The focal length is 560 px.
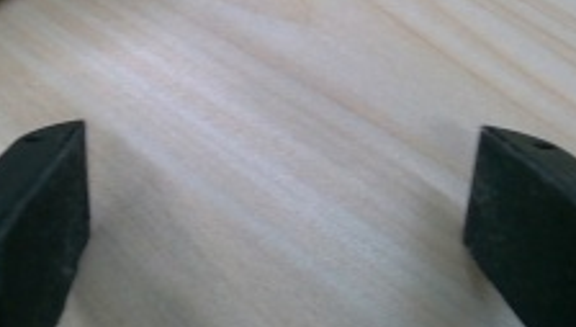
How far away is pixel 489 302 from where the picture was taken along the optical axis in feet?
0.358

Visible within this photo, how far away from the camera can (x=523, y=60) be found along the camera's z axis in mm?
131

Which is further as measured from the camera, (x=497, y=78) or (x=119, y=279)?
(x=497, y=78)

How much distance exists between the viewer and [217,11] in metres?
0.127

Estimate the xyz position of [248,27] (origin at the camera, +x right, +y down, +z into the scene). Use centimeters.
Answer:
(-0.9, -3.1, 12.7)

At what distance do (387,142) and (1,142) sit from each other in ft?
0.262

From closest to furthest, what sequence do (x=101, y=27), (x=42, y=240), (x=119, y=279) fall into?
(x=42, y=240)
(x=119, y=279)
(x=101, y=27)

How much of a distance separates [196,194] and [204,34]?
0.038 m

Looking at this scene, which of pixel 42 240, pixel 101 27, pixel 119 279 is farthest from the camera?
pixel 101 27

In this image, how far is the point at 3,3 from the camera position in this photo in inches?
4.83

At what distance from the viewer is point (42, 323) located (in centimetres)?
7.1

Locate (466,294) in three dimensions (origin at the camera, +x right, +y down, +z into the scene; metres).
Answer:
(0.032, 0.024, 0.109)

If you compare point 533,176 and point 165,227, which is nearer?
point 533,176

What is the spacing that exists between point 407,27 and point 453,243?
0.051m

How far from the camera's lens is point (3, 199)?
6.3 centimetres

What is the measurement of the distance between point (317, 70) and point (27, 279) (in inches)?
3.07

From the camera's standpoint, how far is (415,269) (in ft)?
0.361

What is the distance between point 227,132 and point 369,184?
3.0cm

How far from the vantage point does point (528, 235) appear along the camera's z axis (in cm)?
8.1

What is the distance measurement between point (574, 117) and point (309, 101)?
5.7 cm

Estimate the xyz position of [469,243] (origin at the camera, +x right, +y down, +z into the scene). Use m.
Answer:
(0.034, 0.015, 0.111)

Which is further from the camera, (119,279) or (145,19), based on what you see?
(145,19)

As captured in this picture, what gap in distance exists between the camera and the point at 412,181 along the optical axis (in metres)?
0.117
